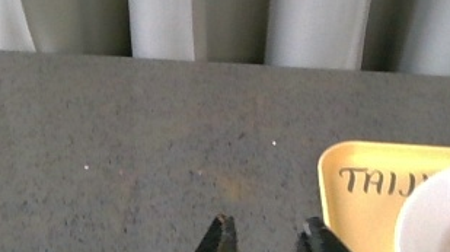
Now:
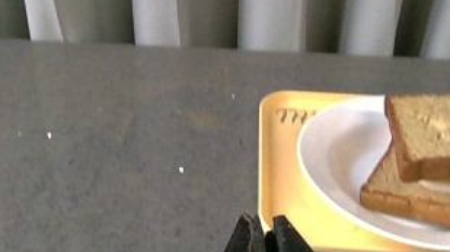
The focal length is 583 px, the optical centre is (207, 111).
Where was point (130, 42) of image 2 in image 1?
[126, 54]
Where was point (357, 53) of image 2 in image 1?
[431, 72]
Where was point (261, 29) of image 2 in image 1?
[303, 42]
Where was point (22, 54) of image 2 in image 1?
out of view
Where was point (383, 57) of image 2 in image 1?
out of view
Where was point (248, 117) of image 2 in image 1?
[300, 181]
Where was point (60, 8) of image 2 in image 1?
[29, 12]
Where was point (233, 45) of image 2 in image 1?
[262, 58]
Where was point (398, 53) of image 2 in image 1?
out of view
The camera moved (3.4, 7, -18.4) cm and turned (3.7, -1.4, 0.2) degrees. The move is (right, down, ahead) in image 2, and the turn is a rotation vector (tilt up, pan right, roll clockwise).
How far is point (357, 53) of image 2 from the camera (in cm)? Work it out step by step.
Match in image 1: (431, 72)
Lens distortion: small
Corrected for the turn = (431, 72) rotated by (-3.7, 1.4, -0.2) degrees = (447, 109)
Shift in x = 447 - 357 = 90 px
Pixels from centre = 447 - 207 = 240 px
Depth = (focal length × move right - pixels from centre × move ahead) / shift = (583 × 3.4 - 240 × (-18.4)) / 90 = (1982.2 - (-4416)) / 90 = 6398.2 / 90 = 71.1 cm
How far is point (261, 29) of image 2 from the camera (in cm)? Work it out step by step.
Match in image 1: (303, 42)
Lens distortion: small
Corrected for the turn = (303, 42) rotated by (-3.7, 1.4, -0.2) degrees = (317, 79)
Shift in x = 317 - 261 = 56 px
Pixels from centre = 317 - 207 = 110 px
Depth = (focal length × move right - pixels from centre × move ahead) / shift = (583 × 3.4 - 110 × (-18.4)) / 56 = (1982.2 - (-2024)) / 56 = 4006.2 / 56 = 71.5 cm
